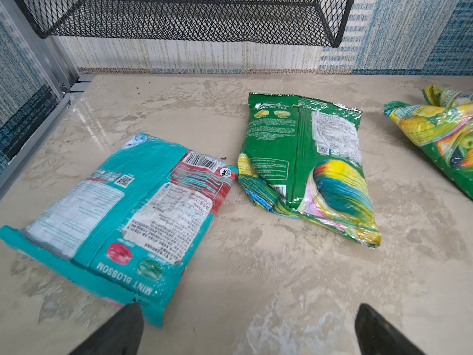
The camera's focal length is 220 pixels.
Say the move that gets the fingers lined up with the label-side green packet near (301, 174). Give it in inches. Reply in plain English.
2.0 inches right and 0.5 inches up to line up with the label-side green packet near (301, 174).
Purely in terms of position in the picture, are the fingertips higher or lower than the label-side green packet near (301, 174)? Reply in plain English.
In the picture, the fingertips appear lower than the label-side green packet near (301, 174).
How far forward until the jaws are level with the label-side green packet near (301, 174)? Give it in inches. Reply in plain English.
Estimated 4.6 inches.
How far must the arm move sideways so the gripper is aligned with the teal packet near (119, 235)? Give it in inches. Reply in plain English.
I'd say 3.5 inches left.
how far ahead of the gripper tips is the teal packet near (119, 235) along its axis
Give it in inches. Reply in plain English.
Something like 2.6 inches.
